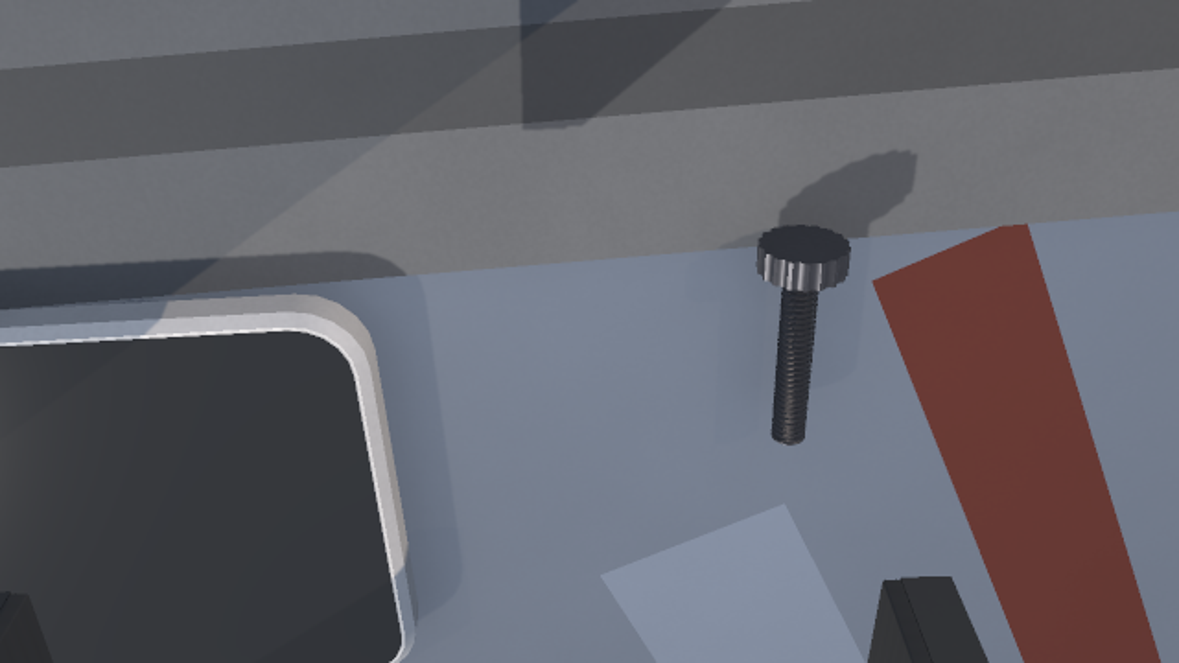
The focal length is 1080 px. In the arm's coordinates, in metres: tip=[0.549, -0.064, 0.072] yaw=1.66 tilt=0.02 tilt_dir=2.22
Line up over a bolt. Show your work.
Bolt: pixel (800, 277)
Going straight down, the gripper lands at: (488, 370)
Offset right in the picture ≈ 0.041 m
Offset up in the picture ≈ 0.020 m
Picture right, in the arm's axes = (cos(yaw), sin(yaw)) = (cos(1.66), sin(1.66)) = (-0.089, 0.996)
Picture up, in the arm's axes = (-sin(yaw), cos(yaw)) = (-0.996, -0.089)
Move = offset right × picture right + offset up × picture up = 0.041 × (-0.089, 0.996) + 0.020 × (-0.996, -0.089) = (-0.024, 0.039) m
Target = tip + move = (0.549, -0.064) + (-0.024, 0.039) = (0.525, -0.025) m
Length of the move = √((-0.024)² + 0.039²) = 0.046 m
Already lined up (within 0.02 m)? 0.046 ≥ 0.02, so no
